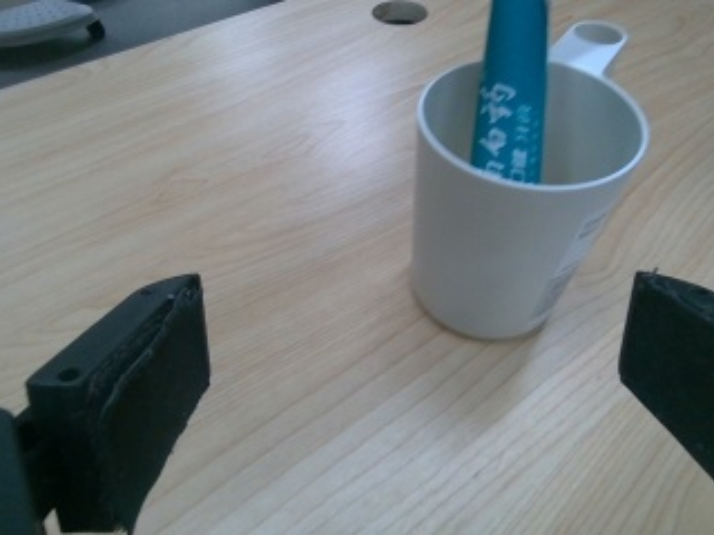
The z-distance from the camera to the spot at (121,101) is 34.8 centimeters.
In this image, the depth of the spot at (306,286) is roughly 24.1 centimeters.
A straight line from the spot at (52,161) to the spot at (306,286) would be 19.7 centimeters long.
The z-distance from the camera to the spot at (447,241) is 18.3 centimeters.
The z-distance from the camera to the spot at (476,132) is 17.3 centimeters.
